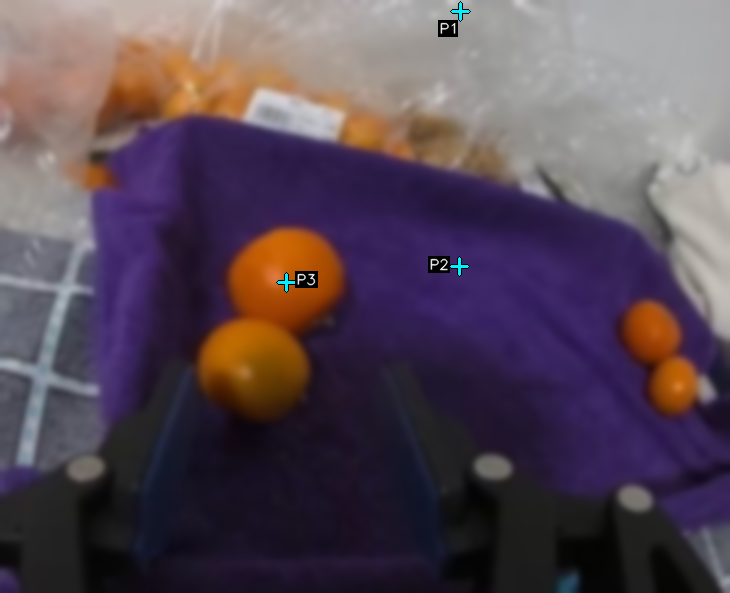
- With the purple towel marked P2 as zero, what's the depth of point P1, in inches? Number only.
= 2.0
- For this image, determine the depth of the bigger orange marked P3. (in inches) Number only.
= 6.5
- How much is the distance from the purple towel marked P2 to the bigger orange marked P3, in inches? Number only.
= 5.2
